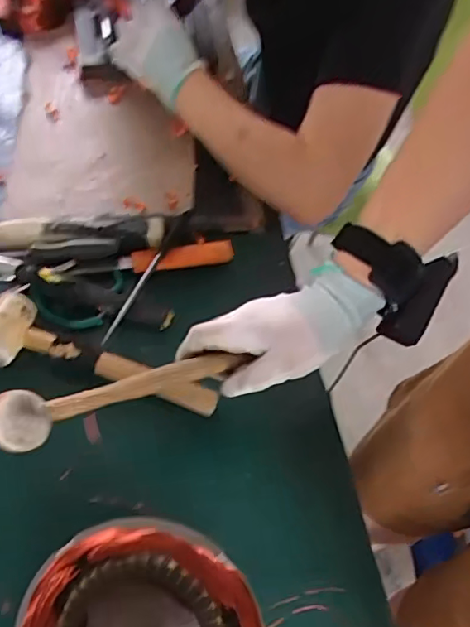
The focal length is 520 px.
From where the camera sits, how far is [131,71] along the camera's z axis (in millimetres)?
839

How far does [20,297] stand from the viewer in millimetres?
549

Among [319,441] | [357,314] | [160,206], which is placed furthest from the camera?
[160,206]

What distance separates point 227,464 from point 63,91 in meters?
0.631

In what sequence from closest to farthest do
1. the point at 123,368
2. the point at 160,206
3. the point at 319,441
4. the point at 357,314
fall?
the point at 357,314, the point at 123,368, the point at 319,441, the point at 160,206

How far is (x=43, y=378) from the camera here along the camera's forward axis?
520mm

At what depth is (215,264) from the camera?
0.670 meters

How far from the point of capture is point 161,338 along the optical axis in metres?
0.595

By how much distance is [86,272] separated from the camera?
622mm

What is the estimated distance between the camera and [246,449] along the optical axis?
0.590m

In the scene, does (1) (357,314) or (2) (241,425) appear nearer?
(1) (357,314)

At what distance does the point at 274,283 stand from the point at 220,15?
619 mm

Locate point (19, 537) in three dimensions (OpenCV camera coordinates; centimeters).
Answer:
(-21.2, 22.1, 44.9)

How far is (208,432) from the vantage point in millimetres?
593

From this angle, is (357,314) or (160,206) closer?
(357,314)

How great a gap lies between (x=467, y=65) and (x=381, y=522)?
0.540 m

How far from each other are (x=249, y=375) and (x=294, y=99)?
0.882 meters

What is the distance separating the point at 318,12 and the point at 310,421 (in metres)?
0.708

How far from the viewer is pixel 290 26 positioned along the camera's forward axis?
39.39 inches

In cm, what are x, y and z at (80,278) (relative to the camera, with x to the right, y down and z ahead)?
(-18.2, -3.5, 60.7)

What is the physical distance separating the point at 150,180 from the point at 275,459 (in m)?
0.412

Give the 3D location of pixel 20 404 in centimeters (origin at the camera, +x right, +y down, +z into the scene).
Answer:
(-14.7, 6.3, 33.1)
